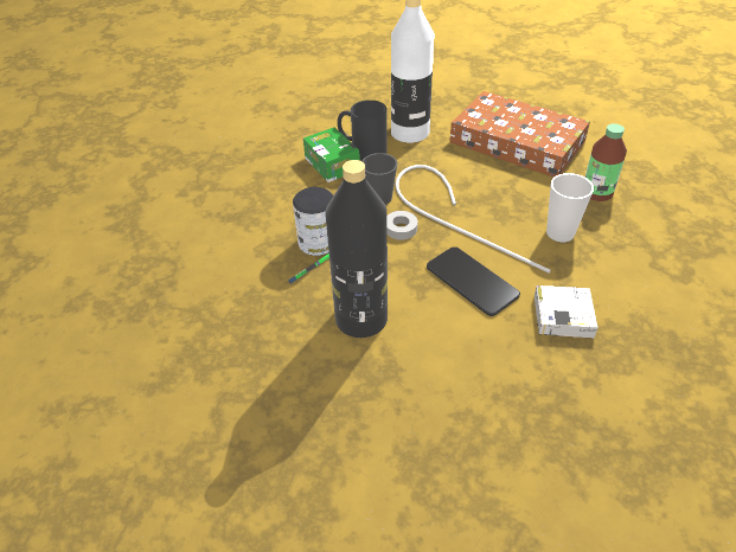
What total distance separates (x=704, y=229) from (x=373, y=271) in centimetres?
66.9

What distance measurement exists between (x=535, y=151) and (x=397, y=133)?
0.303 meters

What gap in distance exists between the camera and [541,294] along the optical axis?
3.481 ft

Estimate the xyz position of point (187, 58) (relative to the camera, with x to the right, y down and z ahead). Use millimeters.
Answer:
(-504, -609, 1737)

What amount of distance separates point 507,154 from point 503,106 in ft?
0.460

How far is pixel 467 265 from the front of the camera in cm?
113.7

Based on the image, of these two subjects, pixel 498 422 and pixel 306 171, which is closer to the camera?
pixel 498 422

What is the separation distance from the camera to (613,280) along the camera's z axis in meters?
1.116

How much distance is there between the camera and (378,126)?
4.318 feet

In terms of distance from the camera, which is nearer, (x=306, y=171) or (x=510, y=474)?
(x=510, y=474)

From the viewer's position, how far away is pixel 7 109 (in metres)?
1.576

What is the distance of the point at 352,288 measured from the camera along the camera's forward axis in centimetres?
95.6

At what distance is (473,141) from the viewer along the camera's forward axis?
54.18 inches

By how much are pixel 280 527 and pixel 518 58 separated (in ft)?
4.370

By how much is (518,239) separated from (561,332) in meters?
0.228

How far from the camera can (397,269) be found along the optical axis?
1.146m

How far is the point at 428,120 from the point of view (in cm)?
140.5

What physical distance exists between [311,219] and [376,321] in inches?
8.71

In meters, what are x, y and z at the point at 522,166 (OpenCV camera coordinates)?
(0.323, -0.231, 1.346)

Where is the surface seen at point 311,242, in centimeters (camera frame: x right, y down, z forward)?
(-10.3, -6.1, 114.7)
